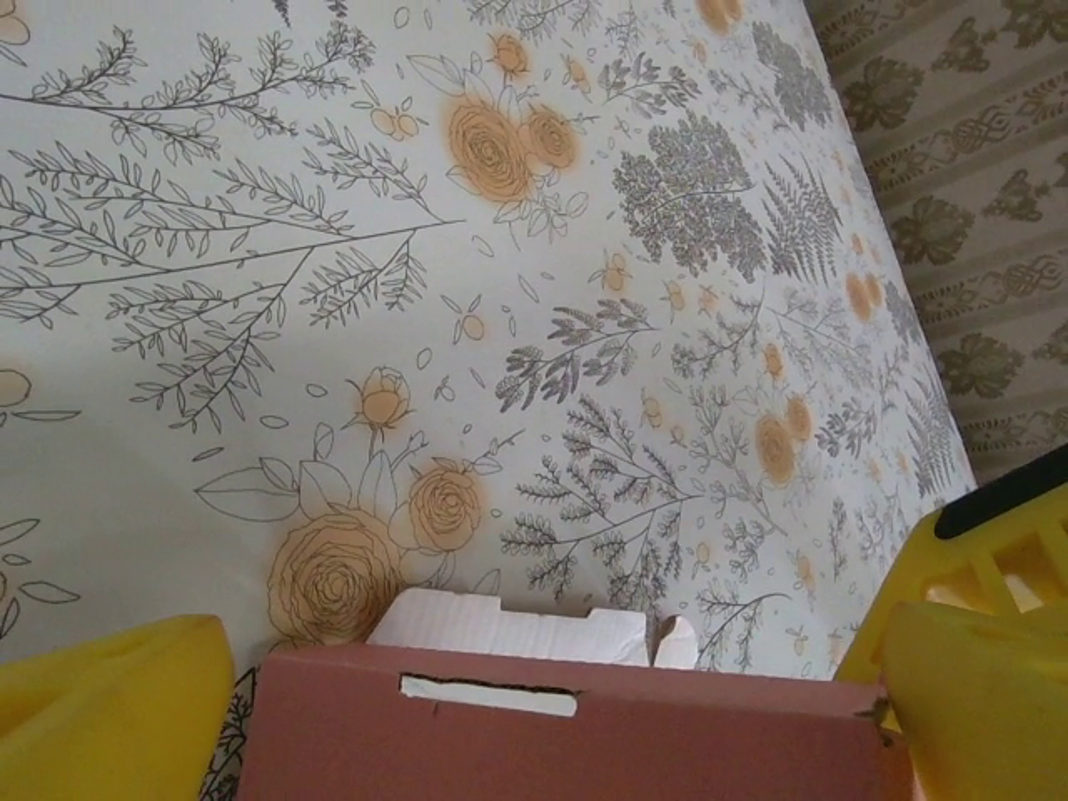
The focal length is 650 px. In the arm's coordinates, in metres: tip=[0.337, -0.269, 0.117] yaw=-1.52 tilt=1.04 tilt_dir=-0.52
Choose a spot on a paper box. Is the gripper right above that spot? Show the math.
Paper box: pixel (354, 721)
Where the gripper would land: (326, 644)
Offset right in the picture ≈ -0.001 m
Offset up in the picture ≈ -0.015 m
Picture right, in the arm's axes = (cos(yaw), sin(yaw)) = (cos(-1.52), sin(-1.52)) = (0.051, -0.999)
Picture up, in the arm's axes = (-sin(yaw), cos(yaw)) = (0.999, 0.051)
Move = offset right · picture right + offset up · picture up = -0.001 · (0.051, -0.999) + (-0.015) · (0.999, 0.051) = (-0.015, 0.000) m
Target = tip + move = (0.337, -0.269) + (-0.015, 0.000) = (0.322, -0.269) m
Length of the move = √((-0.015)² + 0.000²) = 0.015 m
Lined up (within 0.02 m)? 0.015 < 0.02, so yes
